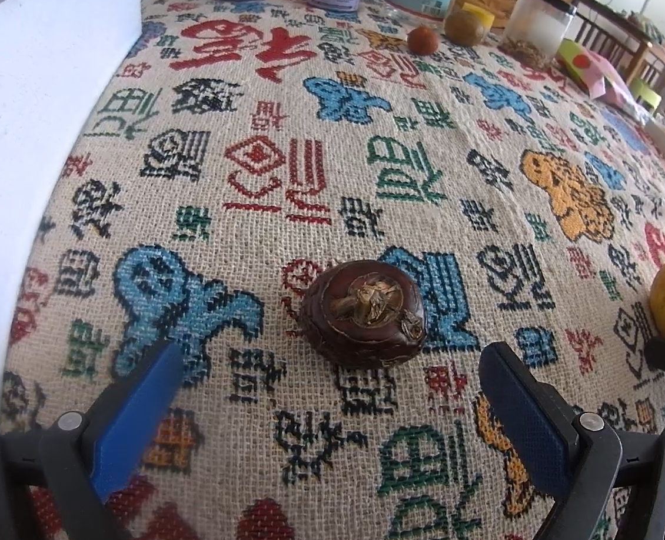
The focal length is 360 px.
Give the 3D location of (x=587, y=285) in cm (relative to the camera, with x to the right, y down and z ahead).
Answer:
(14.8, 1.2, 17.4)

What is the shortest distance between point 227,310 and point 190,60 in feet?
0.677

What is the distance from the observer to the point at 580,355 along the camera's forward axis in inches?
5.75

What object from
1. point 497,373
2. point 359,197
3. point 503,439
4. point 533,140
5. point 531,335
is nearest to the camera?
point 497,373

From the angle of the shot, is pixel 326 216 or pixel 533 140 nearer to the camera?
pixel 326 216

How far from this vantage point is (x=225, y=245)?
144 mm

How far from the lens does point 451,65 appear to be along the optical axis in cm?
30.5

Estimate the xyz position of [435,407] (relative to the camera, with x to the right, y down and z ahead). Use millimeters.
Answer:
(38, 51, 123)

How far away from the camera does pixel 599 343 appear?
0.152m

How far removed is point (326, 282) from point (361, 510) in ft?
0.259

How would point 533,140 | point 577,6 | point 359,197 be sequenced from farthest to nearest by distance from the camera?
point 577,6
point 533,140
point 359,197

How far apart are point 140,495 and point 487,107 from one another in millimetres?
340

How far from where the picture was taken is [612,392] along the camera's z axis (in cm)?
13.7

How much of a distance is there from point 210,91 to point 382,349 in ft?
0.624

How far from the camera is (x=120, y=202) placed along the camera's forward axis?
0.476 feet

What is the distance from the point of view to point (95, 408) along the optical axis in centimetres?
6.8

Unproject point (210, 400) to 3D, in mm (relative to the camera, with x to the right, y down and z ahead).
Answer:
(-40, 44, 110)

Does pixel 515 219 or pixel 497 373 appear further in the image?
pixel 515 219

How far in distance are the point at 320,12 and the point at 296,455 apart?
0.402 m

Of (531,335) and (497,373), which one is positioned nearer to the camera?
(497,373)

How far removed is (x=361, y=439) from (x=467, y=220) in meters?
0.123

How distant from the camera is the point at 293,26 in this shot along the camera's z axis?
0.292 meters

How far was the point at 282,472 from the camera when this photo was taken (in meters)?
0.102
